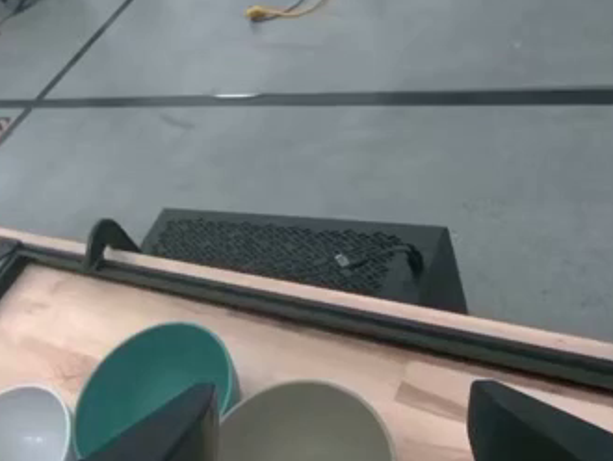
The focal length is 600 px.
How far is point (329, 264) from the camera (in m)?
0.97
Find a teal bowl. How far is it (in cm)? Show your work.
Position in the image: (169, 357)
Edges: (77, 405), (229, 358)
Apparent size = sqrt((229 - 77)**2 + (405 - 358)**2) = 159 px
Real size ~ 14.1 cm
Distance from the camera = focal length * real size / apparent size = 600 * 14.1 / 159 = 53.2 cm
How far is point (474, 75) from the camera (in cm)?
209.2
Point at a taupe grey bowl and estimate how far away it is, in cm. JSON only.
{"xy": [307, 454], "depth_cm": 45.8}
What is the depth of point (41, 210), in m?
2.57
